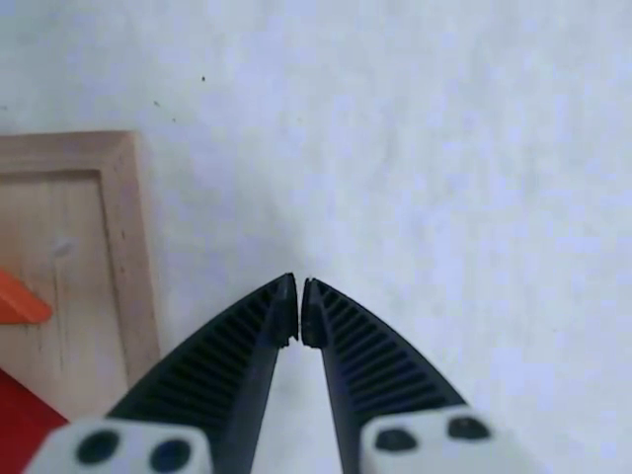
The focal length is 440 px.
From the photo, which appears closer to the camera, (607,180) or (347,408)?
(347,408)

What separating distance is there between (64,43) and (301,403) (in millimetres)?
125

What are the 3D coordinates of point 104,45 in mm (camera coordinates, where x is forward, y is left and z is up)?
(121, 60, 52)

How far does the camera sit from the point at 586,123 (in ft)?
0.431

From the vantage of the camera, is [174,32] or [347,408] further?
[174,32]

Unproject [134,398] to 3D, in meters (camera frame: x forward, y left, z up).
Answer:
(0.083, 0.036, -0.030)

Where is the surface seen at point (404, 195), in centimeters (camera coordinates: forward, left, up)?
(13.2, -2.3, 1.3)

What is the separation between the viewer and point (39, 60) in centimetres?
12.1

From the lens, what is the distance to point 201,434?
0.075m

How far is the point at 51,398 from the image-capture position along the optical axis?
13.7cm

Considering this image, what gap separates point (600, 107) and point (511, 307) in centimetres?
6.5

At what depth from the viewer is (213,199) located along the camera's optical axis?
13.0 cm

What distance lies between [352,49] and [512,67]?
0.046 metres

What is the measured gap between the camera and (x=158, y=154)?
12.7 cm

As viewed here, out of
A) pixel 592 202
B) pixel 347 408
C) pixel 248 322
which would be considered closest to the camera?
pixel 347 408

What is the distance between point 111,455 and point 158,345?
7.0 cm

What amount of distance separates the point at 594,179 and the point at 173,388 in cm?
12.9

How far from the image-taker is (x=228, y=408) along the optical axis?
8.3cm

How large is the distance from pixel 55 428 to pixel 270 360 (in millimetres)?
76

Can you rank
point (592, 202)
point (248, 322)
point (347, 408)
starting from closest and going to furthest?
point (347, 408), point (248, 322), point (592, 202)

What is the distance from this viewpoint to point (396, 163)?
13.1 centimetres

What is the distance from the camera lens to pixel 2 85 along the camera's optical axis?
12.2 cm
